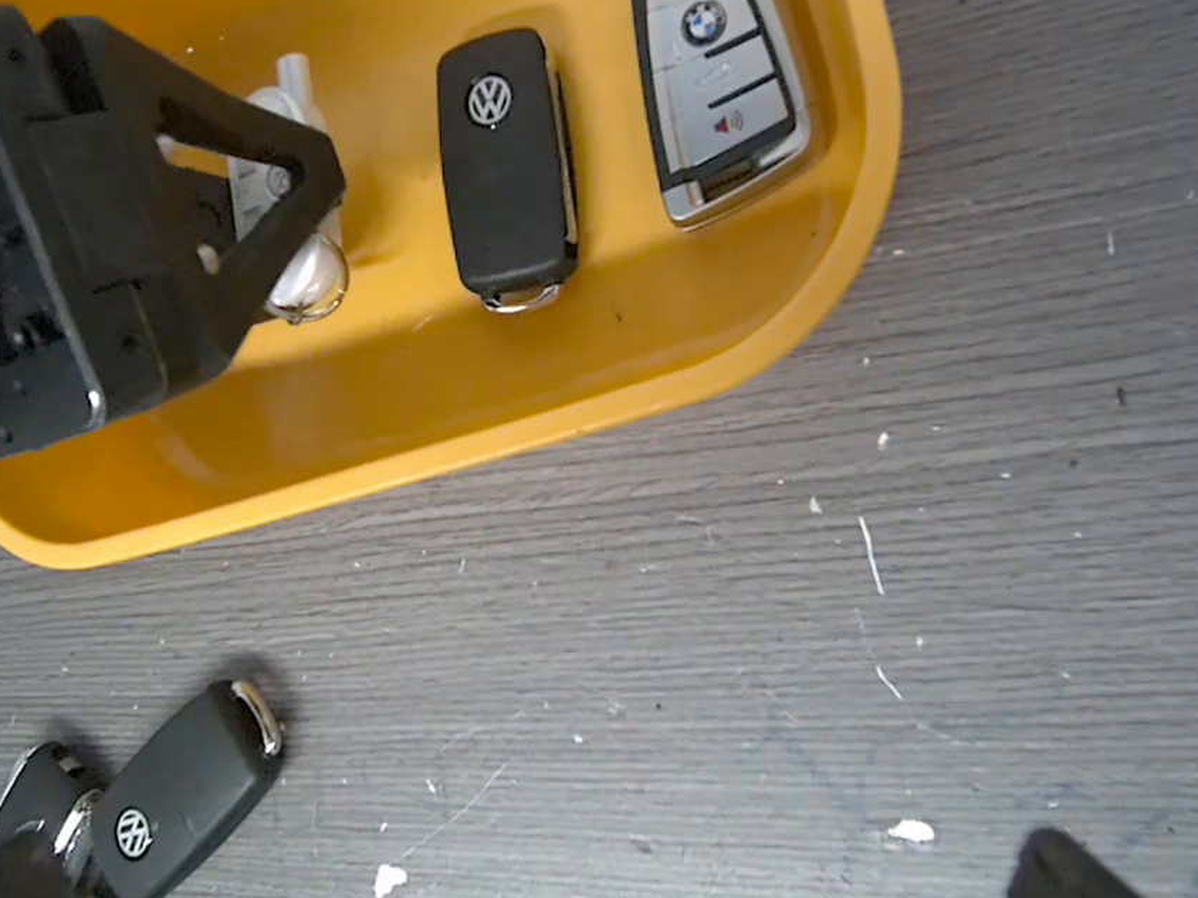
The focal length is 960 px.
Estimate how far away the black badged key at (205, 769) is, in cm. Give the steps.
True span: about 7.2 cm
Edge pixels: (99, 878), (268, 706)
Span in the image = sqrt((268 - 99)^2 + (878 - 706)^2) = 241 px
Depth = focal length * true span / span in the image = 960 * 7.2 / 241 = 28.7 cm
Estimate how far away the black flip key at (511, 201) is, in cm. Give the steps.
True span: about 6.7 cm
Edge pixels: (487, 36), (527, 308)
Span in the image = sqrt((527 - 487)^2 + (308 - 36)^2) = 275 px
Depth = focal length * true span / span in the image = 960 * 6.7 / 275 = 23.4 cm
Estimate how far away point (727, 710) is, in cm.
23.0
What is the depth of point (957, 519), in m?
0.21
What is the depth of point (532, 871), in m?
0.25
